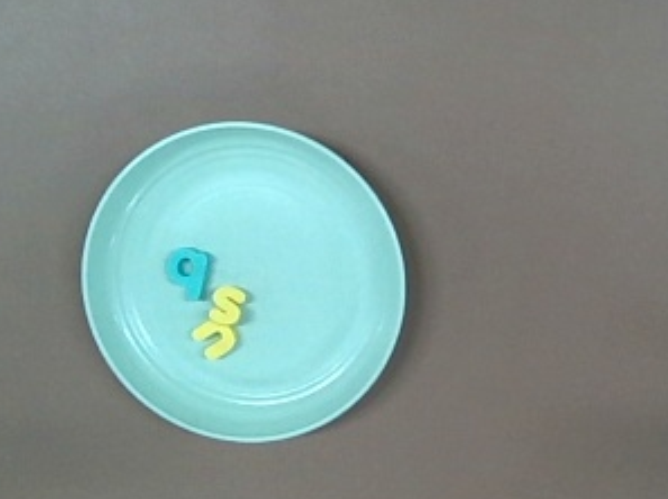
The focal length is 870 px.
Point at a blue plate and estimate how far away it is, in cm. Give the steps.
Pixel: (293, 230)
Endpoints: (127, 166), (359, 398)
Apparent size = √((359 - 127)² + (398 - 166)²) = 328 px
Actual size ≈ 19.9 cm
Distance from the camera = focal length · actual size / apparent size = 870 · 19.9 / 328 = 52.8 cm
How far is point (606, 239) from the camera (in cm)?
54.5
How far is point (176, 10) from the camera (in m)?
0.53
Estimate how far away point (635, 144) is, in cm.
53.4
